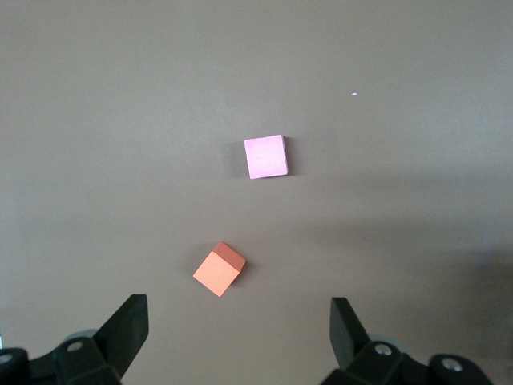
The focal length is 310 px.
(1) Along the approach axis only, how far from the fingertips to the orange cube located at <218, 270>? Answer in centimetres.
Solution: Approx. 35.5 cm.
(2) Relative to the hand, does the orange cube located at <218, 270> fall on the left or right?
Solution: Left.
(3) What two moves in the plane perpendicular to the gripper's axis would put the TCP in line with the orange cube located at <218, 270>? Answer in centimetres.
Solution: 5.9 cm left and 9.6 cm down.
